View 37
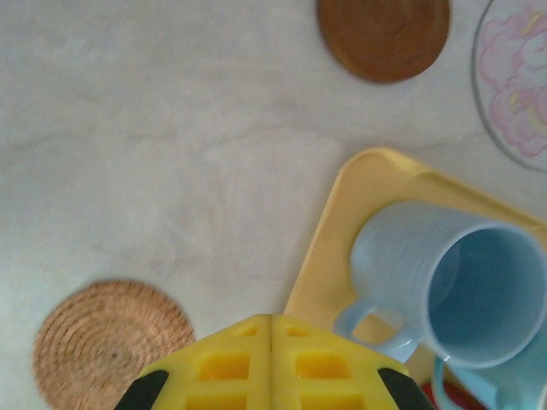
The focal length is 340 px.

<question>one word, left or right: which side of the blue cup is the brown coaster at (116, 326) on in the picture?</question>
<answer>Left.</answer>
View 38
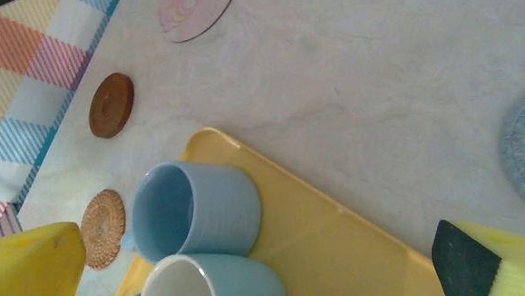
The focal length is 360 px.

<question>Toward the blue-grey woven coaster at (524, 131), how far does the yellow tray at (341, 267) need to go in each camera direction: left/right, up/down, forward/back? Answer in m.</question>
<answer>Right: 0.113 metres, up: 0.115 metres, back: 0.049 metres.</answer>
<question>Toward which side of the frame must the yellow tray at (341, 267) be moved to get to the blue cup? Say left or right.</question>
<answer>Left.</answer>
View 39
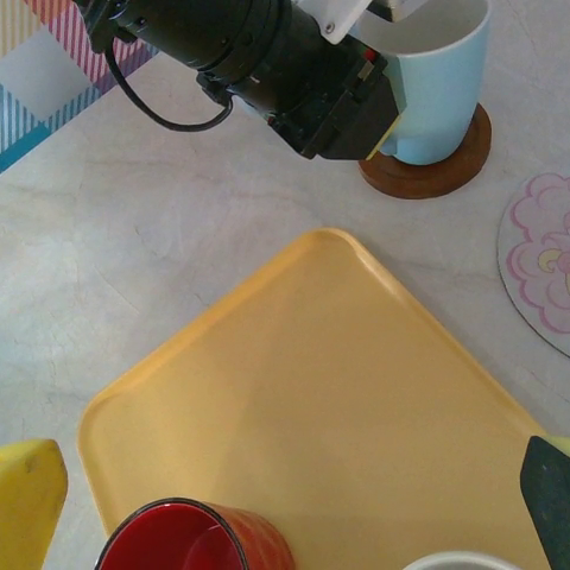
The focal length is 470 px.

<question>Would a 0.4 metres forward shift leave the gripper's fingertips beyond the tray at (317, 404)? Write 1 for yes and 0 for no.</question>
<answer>1</answer>
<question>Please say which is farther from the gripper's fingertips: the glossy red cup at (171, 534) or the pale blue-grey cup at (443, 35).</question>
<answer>The pale blue-grey cup.</answer>
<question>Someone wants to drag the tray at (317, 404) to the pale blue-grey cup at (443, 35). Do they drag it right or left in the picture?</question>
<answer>Right.</answer>
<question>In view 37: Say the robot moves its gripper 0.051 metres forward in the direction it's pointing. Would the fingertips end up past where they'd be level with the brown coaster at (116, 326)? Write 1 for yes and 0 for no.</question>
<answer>0</answer>
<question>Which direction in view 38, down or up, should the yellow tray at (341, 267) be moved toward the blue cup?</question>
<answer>Up.</answer>
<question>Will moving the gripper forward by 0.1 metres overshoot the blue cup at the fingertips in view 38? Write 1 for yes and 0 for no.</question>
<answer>0</answer>
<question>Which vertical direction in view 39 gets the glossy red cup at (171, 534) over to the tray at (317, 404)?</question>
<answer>Up.</answer>
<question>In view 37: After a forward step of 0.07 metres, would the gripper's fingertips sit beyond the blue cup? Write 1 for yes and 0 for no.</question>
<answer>0</answer>
